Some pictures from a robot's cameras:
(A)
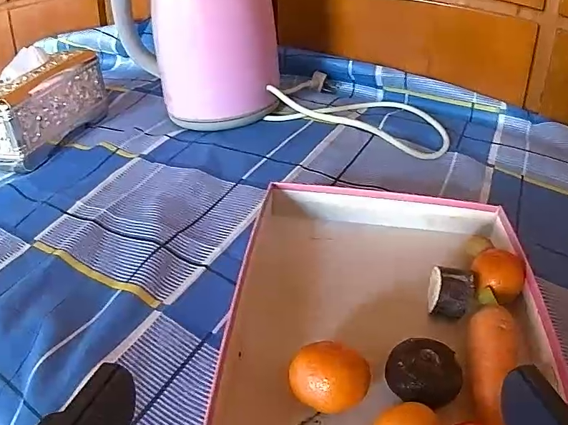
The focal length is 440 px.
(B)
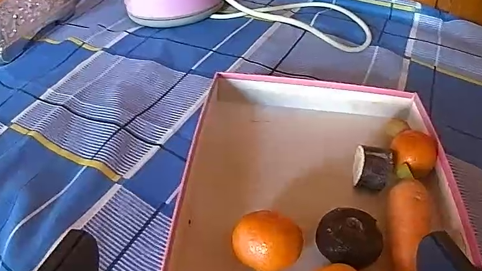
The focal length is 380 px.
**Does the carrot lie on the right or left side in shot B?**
right

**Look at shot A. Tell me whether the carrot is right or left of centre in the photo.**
right

